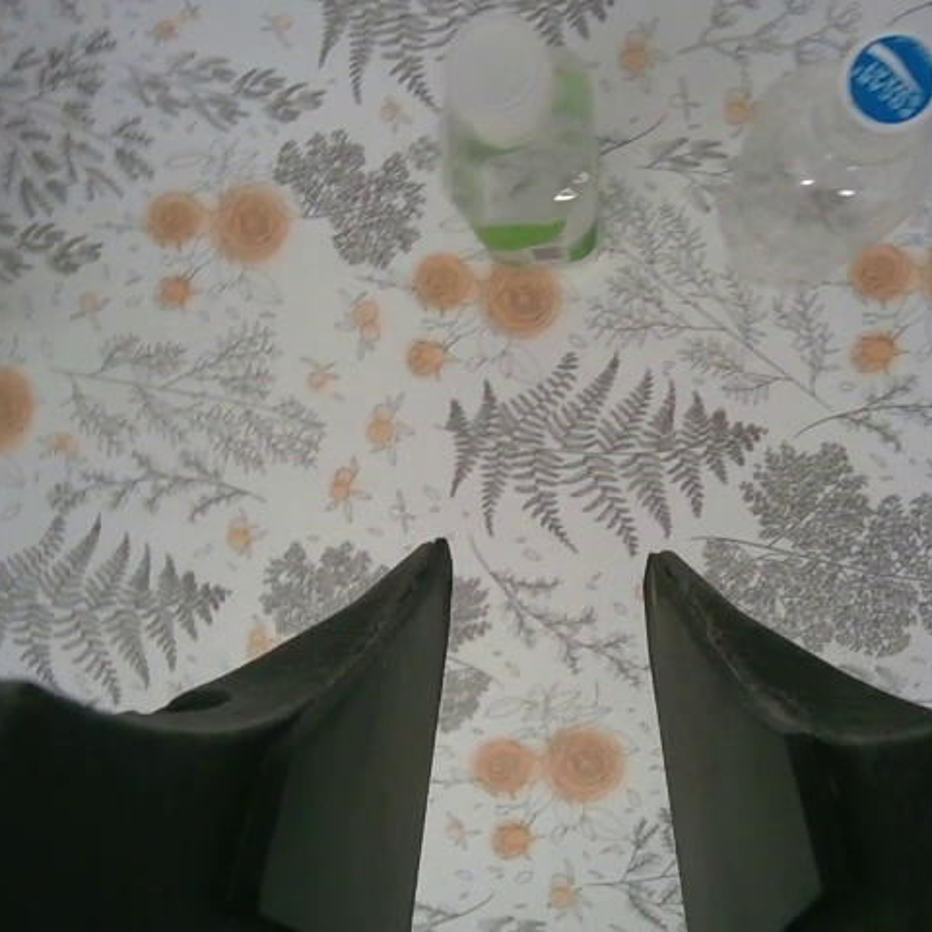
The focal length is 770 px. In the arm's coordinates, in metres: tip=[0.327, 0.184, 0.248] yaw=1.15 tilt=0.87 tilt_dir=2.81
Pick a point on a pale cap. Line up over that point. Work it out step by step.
Pale cap: pixel (498, 66)
Where the gripper would land: (599, 501)
Gap right in the image ≈ -0.023 m
Gap up in the image ≈ 0.134 m
Image right, in the arm's axes = (cos(yaw), sin(yaw)) = (cos(1.15), sin(1.15)) = (0.408, 0.913)
Image up, in the arm's axes = (-sin(yaw), cos(yaw)) = (-0.913, 0.408)
Move = gap right · image right + gap up · image up = -0.023 · (0.408, 0.913) + 0.134 · (-0.913, 0.408) = (-0.132, 0.034) m
New position = tip + move = (0.327, 0.184) + (-0.132, 0.034) = (0.195, 0.218) m
Distance to move = √((-0.132)² + 0.034²) = 0.136 m
Lined up before moving (within 0.02 m)? 0.136 ≥ 0.02, so no
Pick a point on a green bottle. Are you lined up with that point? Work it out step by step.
Green bottle: pixel (517, 146)
Where the gripper would land: (599, 501)
Gap right in the image ≈ -0.022 m
Gap up in the image ≈ 0.125 m
Image right, in the arm's axes = (cos(yaw), sin(yaw)) = (cos(1.15), sin(1.15)) = (0.408, 0.913)
Image up, in the arm's axes = (-sin(yaw), cos(yaw)) = (-0.913, 0.408)
Move = gap right · image right + gap up · image up = -0.022 · (0.408, 0.913) + 0.125 · (-0.913, 0.408) = (-0.123, 0.031) m
New position = tip + move = (0.327, 0.184) + (-0.123, 0.031) = (0.204, 0.215) m
Distance to move = √((-0.123)² + 0.031²) = 0.127 m
Lined up (within 0.02 m)? 0.127 ≥ 0.02, so no
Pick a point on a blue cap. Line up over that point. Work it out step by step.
Blue cap: pixel (892, 80)
Where the gripper would land: (599, 501)
Gap right in the image ≈ 0.089 m
Gap up in the image ≈ 0.127 m
Image right, in the arm's axes = (cos(yaw), sin(yaw)) = (cos(1.15), sin(1.15)) = (0.408, 0.913)
Image up, in the arm's axes = (-sin(yaw), cos(yaw)) = (-0.913, 0.408)
Move = gap right · image right + gap up · image up = 0.089 · (0.408, 0.913) + 0.127 · (-0.913, 0.408) = (-0.080, 0.133) m
New position = tip + move = (0.327, 0.184) + (-0.080, 0.133) = (0.247, 0.317) m
Distance to move = √((-0.080)² + 0.133²) = 0.155 m
Lined up before moving (within 0.02 m)? 0.155 ≥ 0.02, so no
